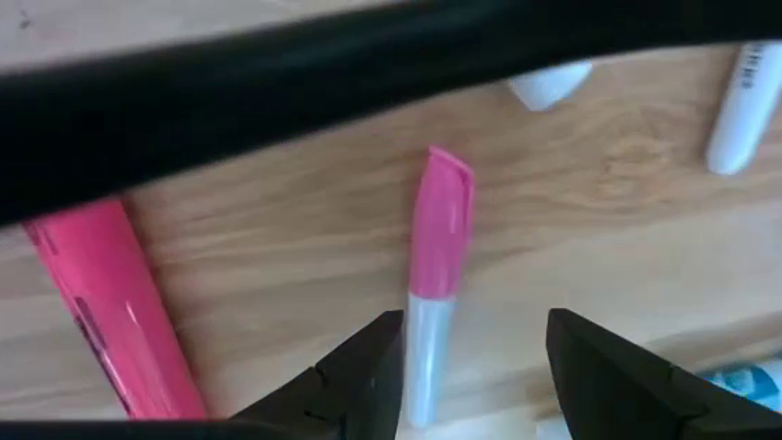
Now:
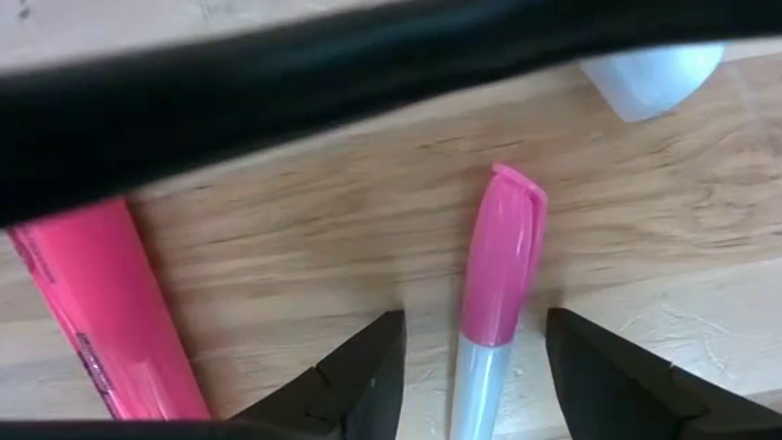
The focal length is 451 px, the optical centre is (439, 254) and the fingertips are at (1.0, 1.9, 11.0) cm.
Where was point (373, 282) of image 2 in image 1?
[331, 251]
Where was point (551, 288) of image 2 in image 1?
[485, 251]
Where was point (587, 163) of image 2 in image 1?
[504, 145]
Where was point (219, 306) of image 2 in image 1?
[199, 277]
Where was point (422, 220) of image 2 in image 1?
[371, 195]
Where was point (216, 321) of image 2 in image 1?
[197, 291]
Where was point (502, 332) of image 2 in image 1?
[444, 288]
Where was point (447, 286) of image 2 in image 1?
[395, 252]
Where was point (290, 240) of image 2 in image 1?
[259, 217]
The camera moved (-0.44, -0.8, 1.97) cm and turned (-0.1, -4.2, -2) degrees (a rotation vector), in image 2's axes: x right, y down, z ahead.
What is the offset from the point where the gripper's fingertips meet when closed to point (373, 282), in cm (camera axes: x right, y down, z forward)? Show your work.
Same point in image 1: (331, 251)
Lens distortion: small
Without the rotation = (331, 251) rotated by (0.1, 4.2, 2) degrees = (366, 247)
Disparity in y = 247 - 282 = -35 px
Pixels from centre = 247 - 254 = -7 px
Depth = (focal length × move down - pixels from centre × move ahead) / disparity = (451 × (-0.8) - (-7) × 1.97) / (-35) = (-360.8 - (-13.79)) / (-35) = -347.01 / (-35) = 9.9 cm
Right of the camera = (x - centre x) × depth / focal length = (373 - 439) × 9.9 / 451 = -1.4 cm
Down from the camera = (y - centre y) × depth / focal length = (282 - 254) × 9.9 / 451 = 0.6 cm
Offset = (right, down, depth) - fingertips = (-1.4, 0.6, 9.9) - (1.0, 1.9, 11.0) = (-2.4, -1.3, -1.1) cm
If I closed now, would that point be between the fingertips? maybe
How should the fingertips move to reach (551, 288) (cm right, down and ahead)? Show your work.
Same point in image 1: (485, 251)
Lens distortion: small
Without the rotation = (485, 251) rotated by (0.1, 4.2, 2) degrees = (519, 252)
Disparity in y = 252 - 288 = -36 px
Pixels from centre = 252 - 254 = -2 px
Depth = (focal length × move down - pixels from centre × move ahead) / disparity = (451 × (-0.8) - (-2) × 1.97) / (-36) = (-360.8 - (-3.94)) / (-36) = -356.86 / (-36) = 9.9 cm
Right of the camera = (x - centre x) × depth / focal length = (551 - 439) × 9.9 / 451 = 2.5 cm
Down from the camera = (y - centre y) × depth / focal length = (288 - 254) × 9.9 / 451 = 0.7 cm
Offset = (right, down, depth) - fingertips = (2.5, 0.7, 9.9) - (1.0, 1.9, 11.0) = (1.5, -1.2, -1.1) cm
If I closed now, would that point be between the fingertips? maybe
